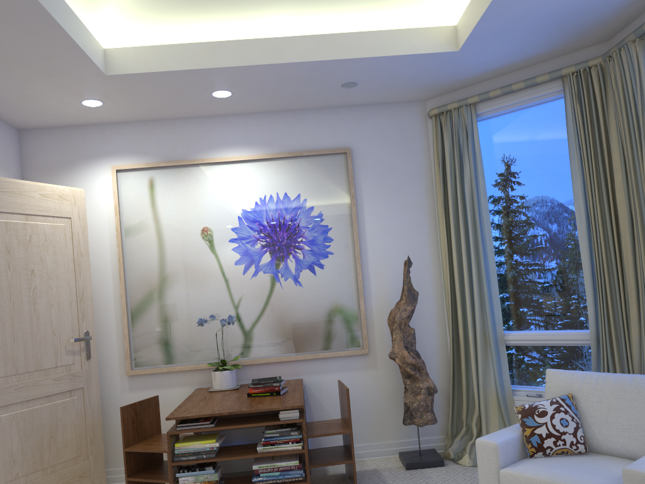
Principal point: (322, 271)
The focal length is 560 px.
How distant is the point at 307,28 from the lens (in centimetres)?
325

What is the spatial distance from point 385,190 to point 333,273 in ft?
2.30

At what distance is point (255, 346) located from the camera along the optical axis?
3903 mm

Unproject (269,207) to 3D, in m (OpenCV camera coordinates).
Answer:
(-0.38, -0.46, 3.94)

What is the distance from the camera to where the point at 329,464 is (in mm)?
3290

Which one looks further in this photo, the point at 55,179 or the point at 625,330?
the point at 55,179

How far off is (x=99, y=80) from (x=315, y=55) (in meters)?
1.24

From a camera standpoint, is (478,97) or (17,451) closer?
(17,451)

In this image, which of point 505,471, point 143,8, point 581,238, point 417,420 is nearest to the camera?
point 505,471

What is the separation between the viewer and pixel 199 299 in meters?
3.90

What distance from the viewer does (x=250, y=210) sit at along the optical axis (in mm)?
3933

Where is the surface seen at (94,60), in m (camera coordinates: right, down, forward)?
(-1.20, -1.11, 2.94)

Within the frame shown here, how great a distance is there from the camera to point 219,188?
393 centimetres

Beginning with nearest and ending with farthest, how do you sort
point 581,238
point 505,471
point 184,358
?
point 505,471
point 581,238
point 184,358

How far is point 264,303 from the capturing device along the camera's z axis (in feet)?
12.8

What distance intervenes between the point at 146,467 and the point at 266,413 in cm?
93

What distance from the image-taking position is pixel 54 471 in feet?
11.1

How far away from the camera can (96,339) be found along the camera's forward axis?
387cm

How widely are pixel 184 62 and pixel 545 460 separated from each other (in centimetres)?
276

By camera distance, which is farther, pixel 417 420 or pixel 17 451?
pixel 417 420

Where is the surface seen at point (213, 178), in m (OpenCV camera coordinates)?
(-0.77, -0.66, 3.93)

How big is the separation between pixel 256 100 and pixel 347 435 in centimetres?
224

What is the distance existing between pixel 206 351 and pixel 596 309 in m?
2.52
